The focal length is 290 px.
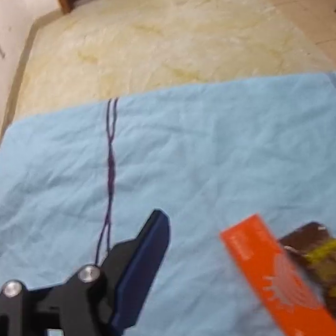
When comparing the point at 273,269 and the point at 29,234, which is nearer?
the point at 273,269

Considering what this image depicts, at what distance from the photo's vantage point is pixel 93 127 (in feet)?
0.823

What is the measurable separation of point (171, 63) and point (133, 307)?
1.502 metres

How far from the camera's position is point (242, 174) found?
19.4cm

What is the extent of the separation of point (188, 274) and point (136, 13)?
6.790ft

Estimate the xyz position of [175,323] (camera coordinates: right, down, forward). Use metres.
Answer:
(-0.001, 0.091, 0.155)

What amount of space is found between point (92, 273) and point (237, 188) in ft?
0.425

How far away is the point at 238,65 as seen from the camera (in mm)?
1345

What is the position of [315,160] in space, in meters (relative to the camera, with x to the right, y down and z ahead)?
(0.103, -0.005, 0.185)

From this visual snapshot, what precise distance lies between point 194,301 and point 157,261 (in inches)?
2.72

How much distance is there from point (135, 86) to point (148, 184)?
51.17 inches

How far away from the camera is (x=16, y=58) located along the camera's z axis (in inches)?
69.00

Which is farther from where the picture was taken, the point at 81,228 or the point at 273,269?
the point at 81,228

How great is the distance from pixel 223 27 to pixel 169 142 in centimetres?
159.0

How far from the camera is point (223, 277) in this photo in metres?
0.162

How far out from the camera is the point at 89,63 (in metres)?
1.648

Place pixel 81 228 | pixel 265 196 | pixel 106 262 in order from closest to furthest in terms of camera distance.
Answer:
pixel 106 262 → pixel 265 196 → pixel 81 228

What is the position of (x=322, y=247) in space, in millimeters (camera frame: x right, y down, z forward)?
(82, 46, 139)

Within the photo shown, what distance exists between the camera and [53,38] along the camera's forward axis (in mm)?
1984

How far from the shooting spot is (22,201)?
225 millimetres

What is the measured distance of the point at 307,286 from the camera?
0.138m

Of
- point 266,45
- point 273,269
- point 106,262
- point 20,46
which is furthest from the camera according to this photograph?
point 20,46
